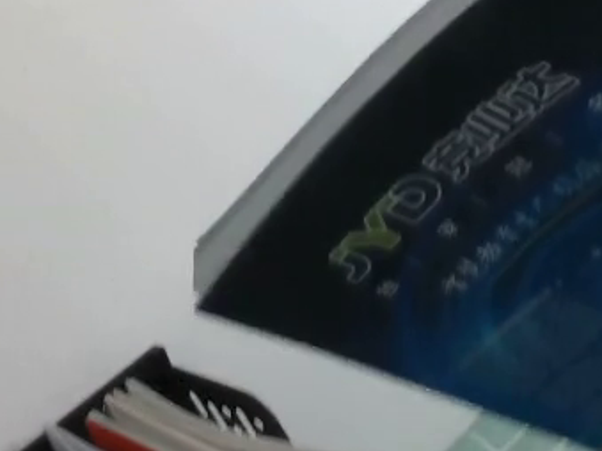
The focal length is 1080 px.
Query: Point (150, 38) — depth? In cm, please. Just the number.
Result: 58.2
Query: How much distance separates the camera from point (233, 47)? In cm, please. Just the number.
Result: 62.6
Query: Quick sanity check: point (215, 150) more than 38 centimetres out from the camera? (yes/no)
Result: yes
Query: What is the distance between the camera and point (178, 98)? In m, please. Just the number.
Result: 0.605
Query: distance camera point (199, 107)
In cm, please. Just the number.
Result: 61.9
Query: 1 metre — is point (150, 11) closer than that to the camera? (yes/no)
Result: yes
